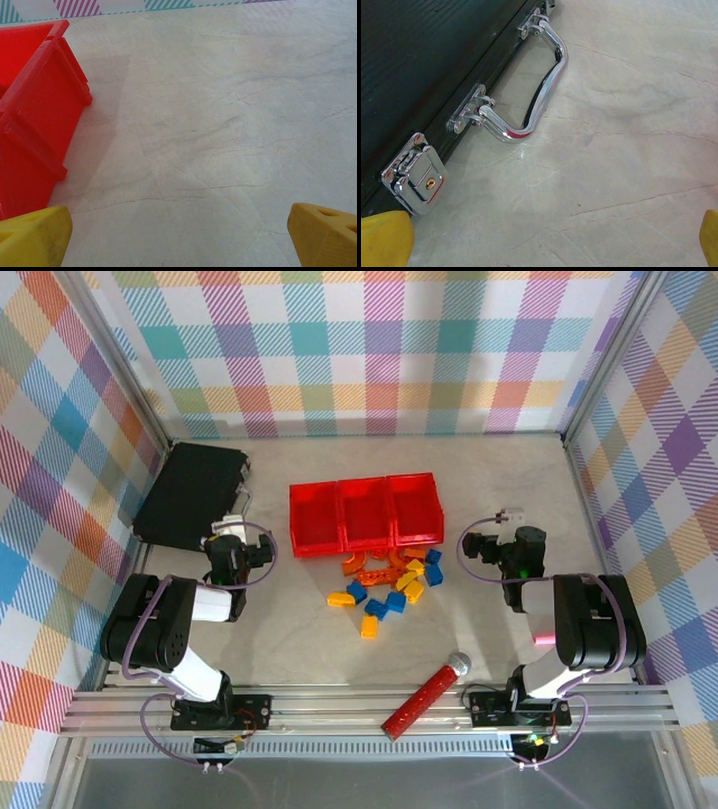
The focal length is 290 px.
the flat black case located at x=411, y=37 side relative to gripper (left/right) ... Left
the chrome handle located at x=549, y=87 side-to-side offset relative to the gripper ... 0.3 cm left
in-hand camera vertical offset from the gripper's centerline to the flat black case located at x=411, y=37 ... 4.4 cm up
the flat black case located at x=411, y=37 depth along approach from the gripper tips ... 8.8 cm
